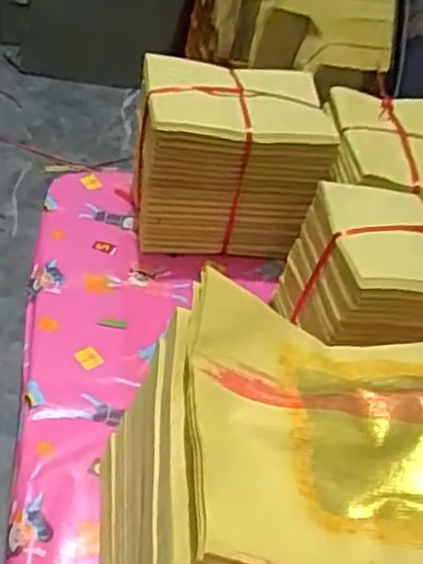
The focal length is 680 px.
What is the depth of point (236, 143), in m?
0.597
